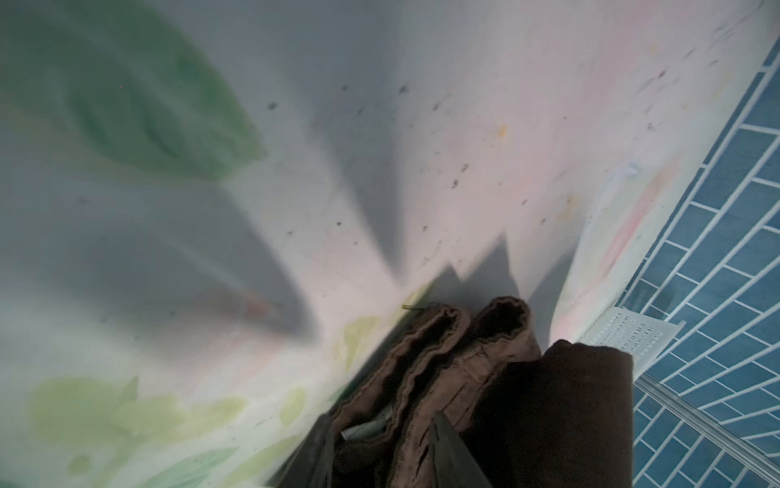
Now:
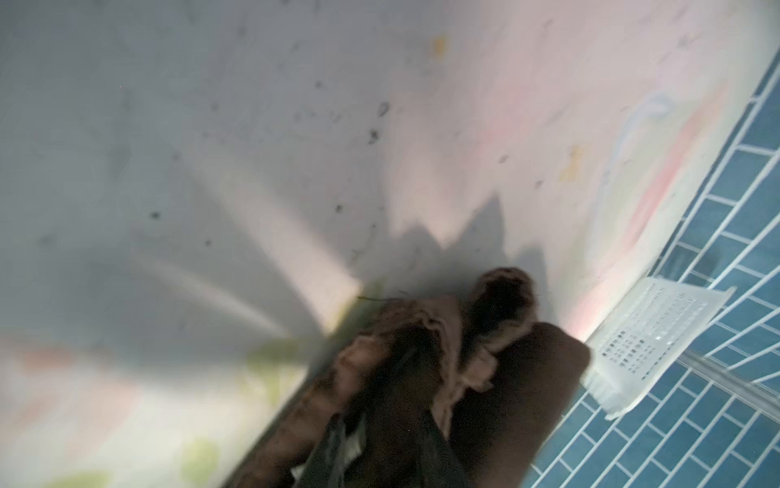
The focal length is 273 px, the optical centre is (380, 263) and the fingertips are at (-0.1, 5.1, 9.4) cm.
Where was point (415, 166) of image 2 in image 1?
[473, 204]
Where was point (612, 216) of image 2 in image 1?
[591, 250]
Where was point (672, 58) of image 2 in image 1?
[642, 138]
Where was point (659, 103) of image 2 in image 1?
[631, 167]
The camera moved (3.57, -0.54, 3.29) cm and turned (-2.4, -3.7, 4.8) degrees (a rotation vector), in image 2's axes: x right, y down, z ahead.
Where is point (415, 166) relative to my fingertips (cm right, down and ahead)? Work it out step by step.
Same point in image 1: (473, 204)
Lens distortion: small
With the camera's turn undone = (473, 204) rotated by (2.4, 3.7, -4.8) degrees = (488, 182)
Parallax in x = 488 - 415 = 73 px
Pixels from centre = 488 - 380 = 108 px
Depth = (focal length * move right - pixels from centre * move ahead) / parallax = (273 * 3.57 - 108 * 3.29) / 73 = (974.61 - 355.32) / 73 = 619.29 / 73 = 8.5 cm
Right of the camera ≈ 1.1 cm
Down from the camera ≈ -2.8 cm
From the fingertips = (right, down, depth) - fingertips = (1.1, -2.8, 8.5) - (-0.1, 5.1, 9.4) = (1.2, -7.9, -0.9) cm
If I closed now, would that point be between the fingertips? no
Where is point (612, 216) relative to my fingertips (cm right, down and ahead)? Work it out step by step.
Same point in image 1: (591, 250)
Lens distortion: small
With the camera's turn undone = (591, 250) rotated by (2.4, 3.7, -4.8) degrees = (619, 218)
Parallax in x = 619 - 612 = 7 px, too small to triangulate
Depth by eye ≈ 23.5 cm
Right of the camera ≈ 20.1 cm
Down from the camera ≈ -3.8 cm
From the fingertips = (right, down, depth) - fingertips = (20.1, -3.8, 23.5) - (-0.1, 5.1, 9.4) = (20.2, -8.9, 14.1) cm
If I closed now, would that point be between the fingertips? no
